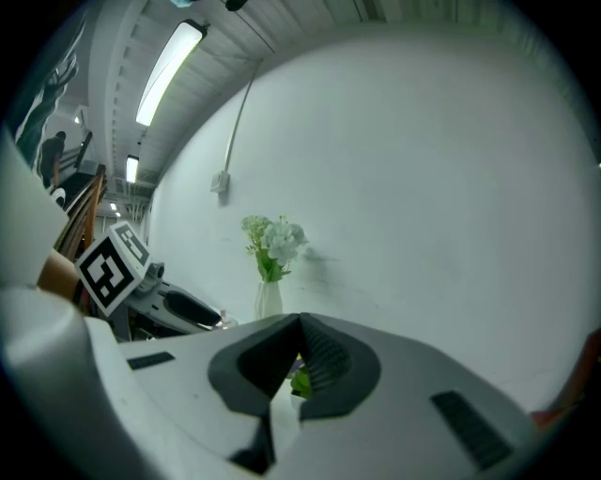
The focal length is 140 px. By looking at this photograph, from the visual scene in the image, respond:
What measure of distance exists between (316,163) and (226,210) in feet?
1.406

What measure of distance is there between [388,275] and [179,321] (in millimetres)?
368

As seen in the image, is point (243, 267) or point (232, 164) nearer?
point (243, 267)

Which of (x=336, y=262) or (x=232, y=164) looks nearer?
(x=336, y=262)

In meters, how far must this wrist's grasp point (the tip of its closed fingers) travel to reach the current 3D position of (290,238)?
0.164

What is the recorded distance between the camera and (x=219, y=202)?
23.82 inches

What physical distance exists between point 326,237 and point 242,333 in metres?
0.307

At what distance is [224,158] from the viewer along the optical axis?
2.036 ft

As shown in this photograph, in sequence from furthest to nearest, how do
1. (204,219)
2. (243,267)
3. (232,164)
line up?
1. (204,219)
2. (232,164)
3. (243,267)

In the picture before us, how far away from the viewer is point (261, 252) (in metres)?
0.278

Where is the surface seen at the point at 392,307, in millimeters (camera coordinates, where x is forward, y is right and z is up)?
(268, 198, -142)

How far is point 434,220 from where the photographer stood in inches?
9.25

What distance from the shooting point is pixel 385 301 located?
0.906ft

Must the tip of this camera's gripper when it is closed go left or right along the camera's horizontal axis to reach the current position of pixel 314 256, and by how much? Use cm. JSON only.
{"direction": "right", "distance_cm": 3.7}

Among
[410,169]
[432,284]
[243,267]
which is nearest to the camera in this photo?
[432,284]

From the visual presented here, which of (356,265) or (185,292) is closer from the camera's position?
(185,292)

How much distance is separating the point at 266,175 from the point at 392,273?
1.587ft

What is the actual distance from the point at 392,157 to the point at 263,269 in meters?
0.401

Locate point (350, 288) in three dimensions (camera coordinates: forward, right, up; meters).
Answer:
(0.316, 0.113, -0.107)

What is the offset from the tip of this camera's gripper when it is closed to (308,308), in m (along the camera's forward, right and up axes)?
(0.256, 0.023, -0.126)

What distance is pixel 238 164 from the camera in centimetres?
55.7

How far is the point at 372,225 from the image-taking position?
0.301m

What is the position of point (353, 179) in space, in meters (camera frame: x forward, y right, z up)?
(0.324, 0.126, 0.158)

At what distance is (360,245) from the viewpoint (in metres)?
0.312

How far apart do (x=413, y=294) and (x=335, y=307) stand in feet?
0.597

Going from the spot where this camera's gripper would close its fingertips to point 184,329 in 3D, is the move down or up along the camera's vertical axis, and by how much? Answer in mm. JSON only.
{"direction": "down", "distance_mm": 45}

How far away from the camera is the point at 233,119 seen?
25.21 inches
